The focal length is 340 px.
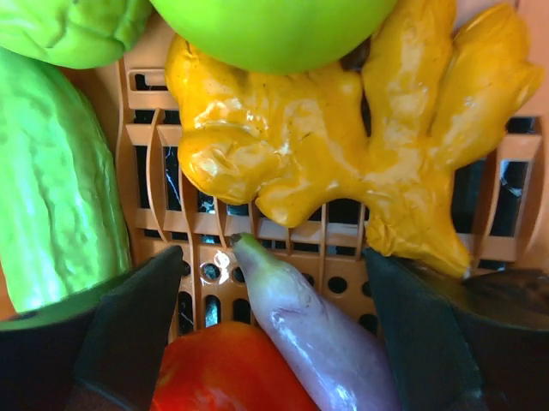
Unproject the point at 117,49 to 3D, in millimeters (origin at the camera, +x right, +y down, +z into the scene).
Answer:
(-60, -60, 125)

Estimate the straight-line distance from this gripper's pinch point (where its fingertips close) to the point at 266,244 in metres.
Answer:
0.012

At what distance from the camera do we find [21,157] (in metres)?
0.124

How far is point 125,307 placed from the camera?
0.092 m

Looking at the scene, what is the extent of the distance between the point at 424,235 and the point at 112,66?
0.485ft

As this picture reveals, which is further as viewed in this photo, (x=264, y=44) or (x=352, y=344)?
(x=352, y=344)

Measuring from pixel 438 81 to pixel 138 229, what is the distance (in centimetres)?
14.5

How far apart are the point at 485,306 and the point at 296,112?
0.078 m

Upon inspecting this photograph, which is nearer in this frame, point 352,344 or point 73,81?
point 352,344

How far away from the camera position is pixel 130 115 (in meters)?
0.157

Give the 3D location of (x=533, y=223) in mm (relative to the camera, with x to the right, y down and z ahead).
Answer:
(97, 6, 126)

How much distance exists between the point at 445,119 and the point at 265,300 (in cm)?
8.7

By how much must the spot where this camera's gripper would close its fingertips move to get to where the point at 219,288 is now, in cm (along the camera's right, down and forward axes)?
(-2.7, 2.0, 1.7)

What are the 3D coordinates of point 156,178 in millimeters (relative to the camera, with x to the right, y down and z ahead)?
(-57, -14, 157)

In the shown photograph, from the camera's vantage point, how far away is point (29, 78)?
0.412 ft

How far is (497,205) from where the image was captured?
5.30 inches

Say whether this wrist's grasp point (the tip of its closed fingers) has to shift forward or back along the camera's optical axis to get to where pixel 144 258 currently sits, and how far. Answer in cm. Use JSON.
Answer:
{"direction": "forward", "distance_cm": 2.3}

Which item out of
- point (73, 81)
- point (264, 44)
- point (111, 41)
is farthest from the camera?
point (73, 81)

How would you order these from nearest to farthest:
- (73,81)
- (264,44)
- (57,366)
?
(57,366) < (264,44) < (73,81)

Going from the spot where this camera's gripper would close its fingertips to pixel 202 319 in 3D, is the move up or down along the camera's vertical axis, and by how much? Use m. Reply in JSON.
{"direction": "down", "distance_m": 0.037}

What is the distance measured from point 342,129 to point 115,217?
0.103 meters

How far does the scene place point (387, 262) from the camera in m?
0.121

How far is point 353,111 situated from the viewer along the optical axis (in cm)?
11.3

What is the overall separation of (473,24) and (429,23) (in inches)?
0.67

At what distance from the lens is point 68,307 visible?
0.080 metres

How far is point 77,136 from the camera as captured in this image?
0.433 ft

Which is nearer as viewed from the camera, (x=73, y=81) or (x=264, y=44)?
(x=264, y=44)
